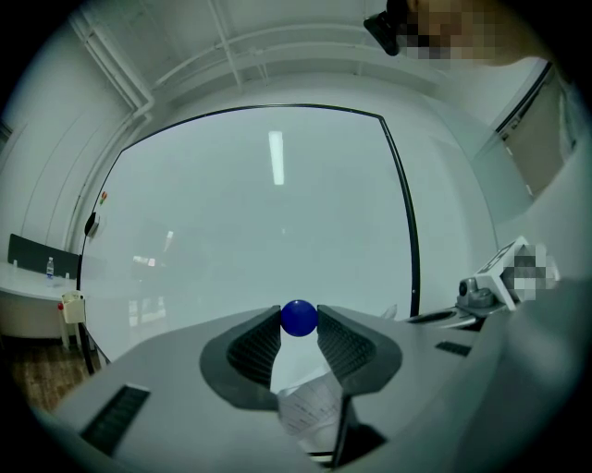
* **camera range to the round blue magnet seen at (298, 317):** 105mm
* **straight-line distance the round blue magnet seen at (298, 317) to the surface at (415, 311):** 236mm
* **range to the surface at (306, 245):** 214mm
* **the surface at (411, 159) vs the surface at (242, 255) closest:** The surface at (242, 255)
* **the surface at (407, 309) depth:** 189mm
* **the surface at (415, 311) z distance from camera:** 186mm
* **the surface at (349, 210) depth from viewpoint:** 229mm
